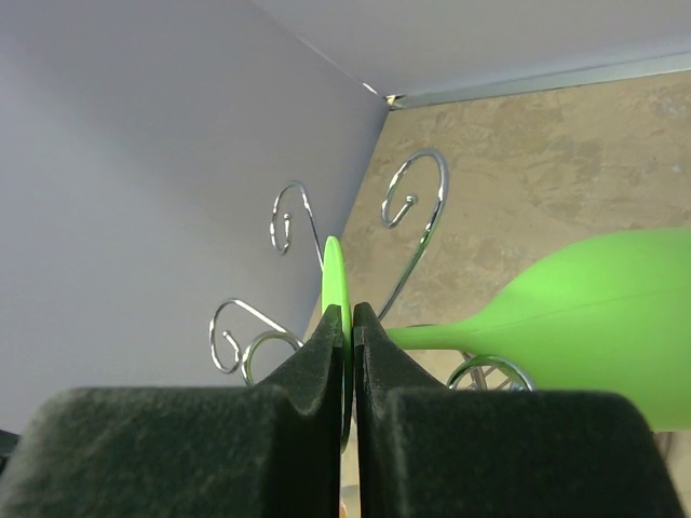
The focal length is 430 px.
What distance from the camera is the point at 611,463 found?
31 mm

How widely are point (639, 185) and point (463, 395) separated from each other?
1.668 feet

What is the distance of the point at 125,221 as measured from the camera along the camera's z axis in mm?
660

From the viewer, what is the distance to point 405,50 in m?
0.666

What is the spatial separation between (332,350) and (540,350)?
8.4cm

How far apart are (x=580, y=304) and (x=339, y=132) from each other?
0.750m

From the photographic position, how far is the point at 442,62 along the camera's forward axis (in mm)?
659

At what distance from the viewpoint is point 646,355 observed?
0.133 meters

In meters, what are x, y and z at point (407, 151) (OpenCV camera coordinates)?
(0.098, -0.202, 0.756)

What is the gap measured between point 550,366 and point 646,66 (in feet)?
1.629

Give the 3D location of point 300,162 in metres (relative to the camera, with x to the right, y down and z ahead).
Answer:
(-0.098, -0.193, 0.802)

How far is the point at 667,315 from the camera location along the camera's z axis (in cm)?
13.3

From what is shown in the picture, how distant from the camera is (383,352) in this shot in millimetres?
97

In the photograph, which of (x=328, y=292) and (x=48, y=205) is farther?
(x=48, y=205)

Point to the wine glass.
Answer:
(605, 313)

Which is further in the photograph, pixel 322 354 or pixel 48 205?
pixel 48 205

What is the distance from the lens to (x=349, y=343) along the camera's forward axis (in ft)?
0.356

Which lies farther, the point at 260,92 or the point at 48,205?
the point at 260,92
